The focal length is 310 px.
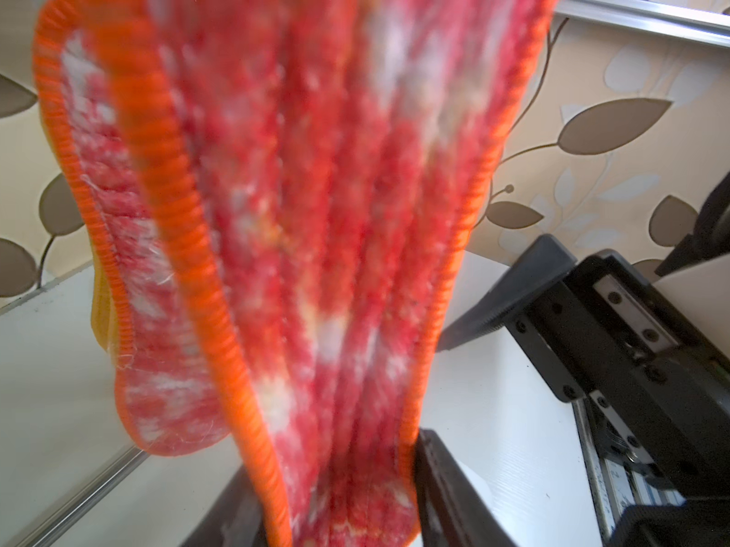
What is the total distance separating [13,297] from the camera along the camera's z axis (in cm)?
37.1

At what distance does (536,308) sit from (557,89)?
538mm

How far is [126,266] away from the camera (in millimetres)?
137

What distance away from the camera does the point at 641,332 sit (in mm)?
148

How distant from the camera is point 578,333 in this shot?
16.6cm

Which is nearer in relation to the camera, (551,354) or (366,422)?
(366,422)

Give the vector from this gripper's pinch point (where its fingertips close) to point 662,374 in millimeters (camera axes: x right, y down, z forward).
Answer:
(130, -10, 40)

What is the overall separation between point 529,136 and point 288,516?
69.1 cm

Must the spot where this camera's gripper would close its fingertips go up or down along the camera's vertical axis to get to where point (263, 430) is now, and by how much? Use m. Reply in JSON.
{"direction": "up", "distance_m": 0.018}

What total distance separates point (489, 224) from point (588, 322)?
588mm

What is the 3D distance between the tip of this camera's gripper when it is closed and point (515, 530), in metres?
0.317

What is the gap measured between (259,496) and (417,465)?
0.140ft

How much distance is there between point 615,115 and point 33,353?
0.897 metres

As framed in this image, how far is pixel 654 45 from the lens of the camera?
0.488 m

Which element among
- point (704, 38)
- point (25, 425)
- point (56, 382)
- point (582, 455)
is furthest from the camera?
point (704, 38)

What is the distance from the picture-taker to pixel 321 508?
91mm

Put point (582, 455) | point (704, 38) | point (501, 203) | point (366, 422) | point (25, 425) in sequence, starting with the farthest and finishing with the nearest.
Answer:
point (501, 203) → point (704, 38) → point (582, 455) → point (25, 425) → point (366, 422)

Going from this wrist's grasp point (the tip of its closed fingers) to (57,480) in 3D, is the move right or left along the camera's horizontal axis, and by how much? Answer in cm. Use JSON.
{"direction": "left", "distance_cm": 26.2}

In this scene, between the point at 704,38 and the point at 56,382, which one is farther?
the point at 704,38

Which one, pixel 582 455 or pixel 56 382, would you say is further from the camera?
pixel 582 455

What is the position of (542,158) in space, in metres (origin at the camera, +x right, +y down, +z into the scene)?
(0.345, -0.210, 0.612)

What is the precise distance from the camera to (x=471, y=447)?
356 mm

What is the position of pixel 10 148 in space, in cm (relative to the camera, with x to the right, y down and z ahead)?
(-41.6, -13.7, 33.7)

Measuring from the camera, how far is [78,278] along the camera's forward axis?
40.8cm

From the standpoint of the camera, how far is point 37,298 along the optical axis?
374 millimetres

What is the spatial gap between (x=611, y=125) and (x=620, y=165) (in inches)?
2.88

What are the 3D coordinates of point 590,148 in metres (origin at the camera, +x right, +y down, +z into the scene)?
(0.412, -0.214, 0.579)
